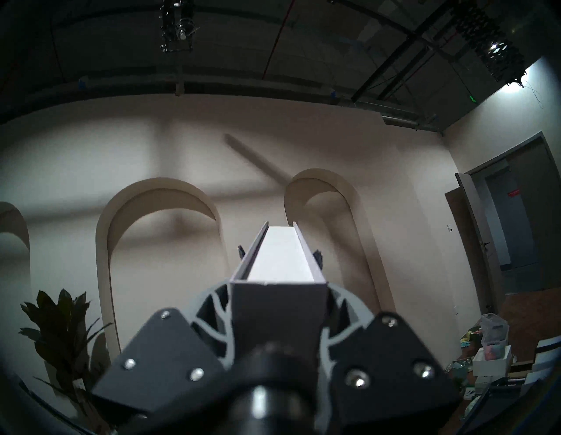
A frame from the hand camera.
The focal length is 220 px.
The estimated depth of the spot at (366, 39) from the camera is 328.7 centimetres.
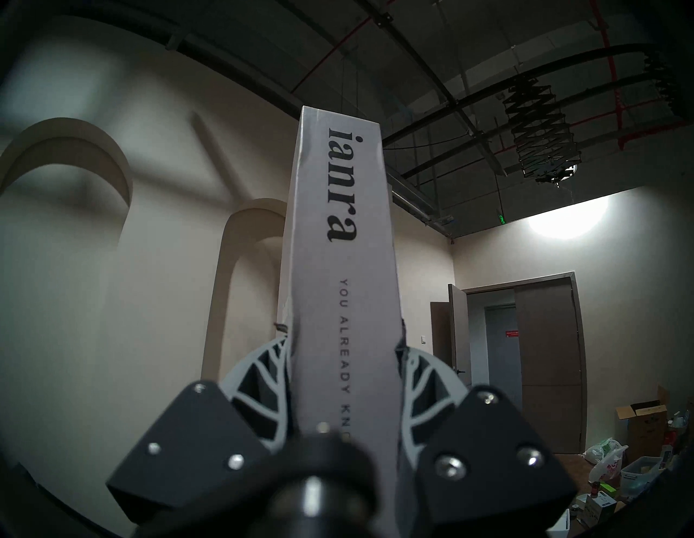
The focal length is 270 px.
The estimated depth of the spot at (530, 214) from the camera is 479.3 centimetres.
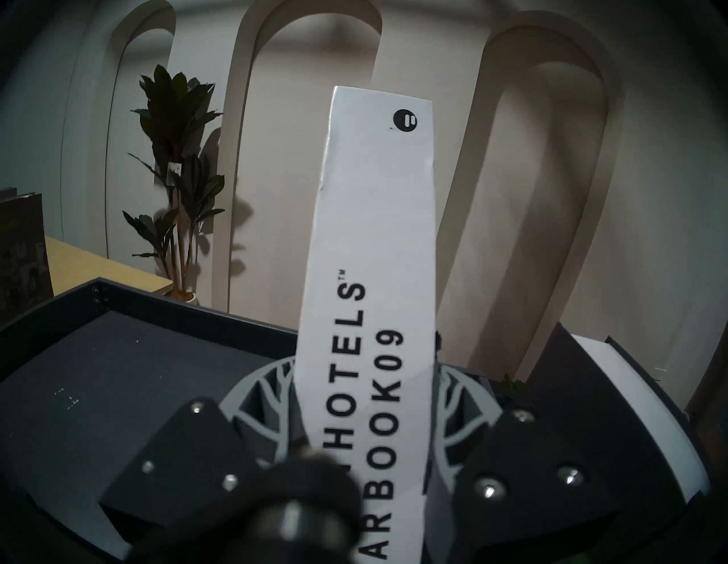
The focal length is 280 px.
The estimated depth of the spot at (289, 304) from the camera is 191.7 centimetres.
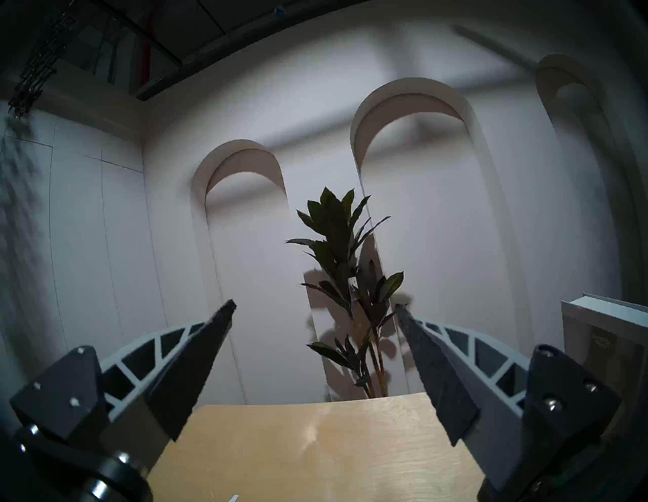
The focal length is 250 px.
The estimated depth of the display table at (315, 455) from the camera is 46.0 centimetres.
